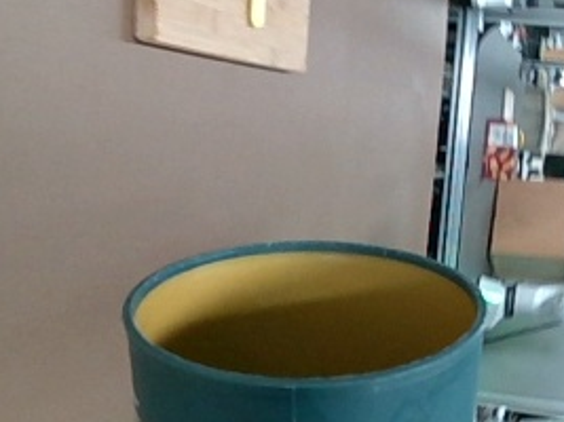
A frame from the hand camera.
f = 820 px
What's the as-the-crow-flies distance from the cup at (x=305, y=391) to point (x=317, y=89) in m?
0.869
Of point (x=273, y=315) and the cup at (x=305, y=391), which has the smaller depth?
cup at (x=305, y=391)
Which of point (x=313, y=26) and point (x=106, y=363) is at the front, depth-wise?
point (x=106, y=363)
